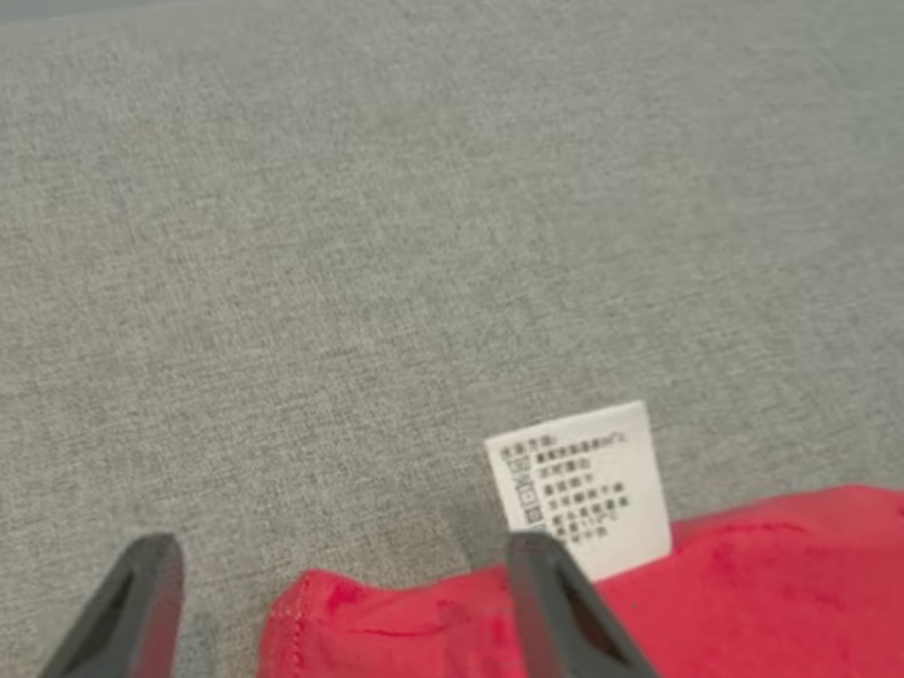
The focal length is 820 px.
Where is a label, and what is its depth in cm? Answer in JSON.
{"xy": [575, 472], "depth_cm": 13.5}
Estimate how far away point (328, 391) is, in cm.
18.4
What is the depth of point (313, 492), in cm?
17.3
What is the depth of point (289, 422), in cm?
17.9
